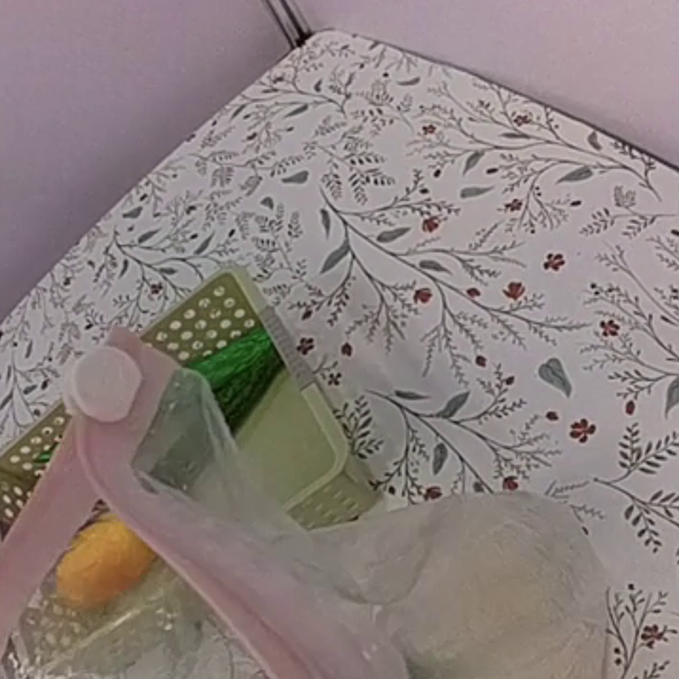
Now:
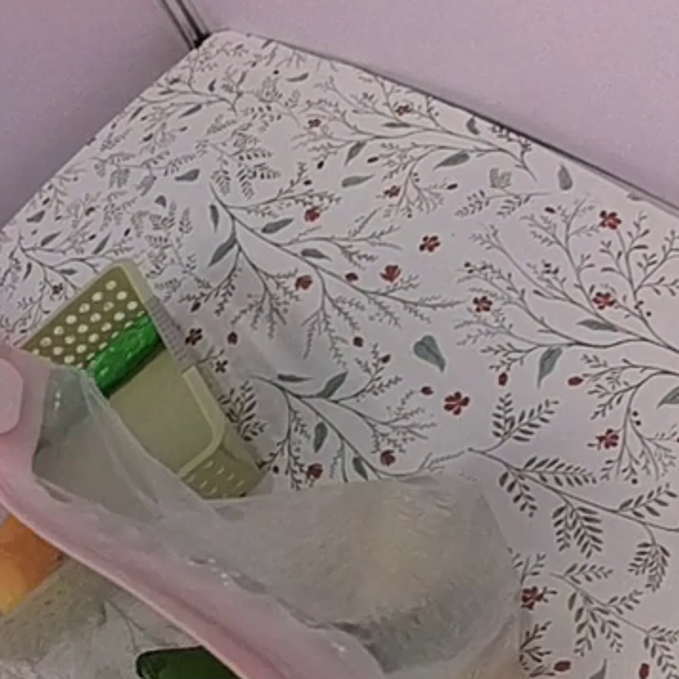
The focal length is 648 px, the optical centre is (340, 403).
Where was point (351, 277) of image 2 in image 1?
[473, 293]
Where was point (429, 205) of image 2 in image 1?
[552, 221]
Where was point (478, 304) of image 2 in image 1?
[605, 328]
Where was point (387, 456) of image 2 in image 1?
[510, 482]
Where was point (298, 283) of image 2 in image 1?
[417, 296]
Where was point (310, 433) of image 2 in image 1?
[429, 454]
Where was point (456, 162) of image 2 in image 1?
[578, 177]
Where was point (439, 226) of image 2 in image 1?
[563, 244]
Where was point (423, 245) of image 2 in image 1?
[548, 263]
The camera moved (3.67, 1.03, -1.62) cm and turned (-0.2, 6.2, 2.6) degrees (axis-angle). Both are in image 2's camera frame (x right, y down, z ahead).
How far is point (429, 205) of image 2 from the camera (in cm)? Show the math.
In image 1: (552, 221)
Lens distortion: too large to triangulate
Estimated depth ~ 52.2 cm
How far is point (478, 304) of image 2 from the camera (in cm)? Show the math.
In image 1: (605, 328)
Lens distortion: too large to triangulate
Estimated depth ~ 46.8 cm
